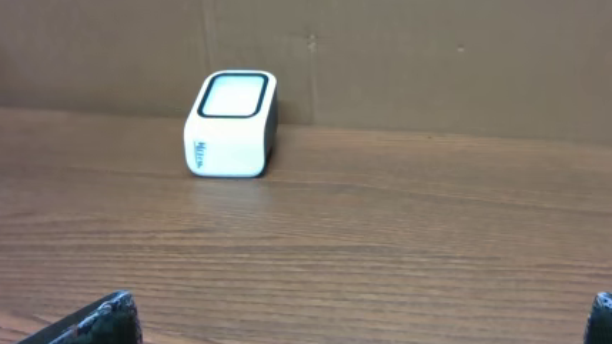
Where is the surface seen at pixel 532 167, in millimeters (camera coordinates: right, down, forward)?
(263, -5, 511)

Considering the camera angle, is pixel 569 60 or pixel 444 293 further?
pixel 569 60

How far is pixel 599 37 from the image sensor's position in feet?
1.636

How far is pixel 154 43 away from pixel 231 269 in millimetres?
404

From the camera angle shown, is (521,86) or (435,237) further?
(521,86)

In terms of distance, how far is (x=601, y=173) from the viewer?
48.8cm

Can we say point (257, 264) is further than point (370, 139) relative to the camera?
No

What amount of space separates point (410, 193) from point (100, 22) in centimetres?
50.0

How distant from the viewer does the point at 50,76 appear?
2.434 ft

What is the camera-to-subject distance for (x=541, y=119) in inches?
22.05

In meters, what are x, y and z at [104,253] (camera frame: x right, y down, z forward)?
(-0.172, 0.070, 0.427)

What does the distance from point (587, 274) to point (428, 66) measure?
0.316m

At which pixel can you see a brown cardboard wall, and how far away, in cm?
[480,9], 52.3 cm

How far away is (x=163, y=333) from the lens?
34.0 centimetres

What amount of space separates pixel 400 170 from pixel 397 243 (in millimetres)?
135

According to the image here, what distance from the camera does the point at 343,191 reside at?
0.490 meters

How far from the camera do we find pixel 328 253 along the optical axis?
0.403 metres

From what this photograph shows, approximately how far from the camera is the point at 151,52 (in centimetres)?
67.2
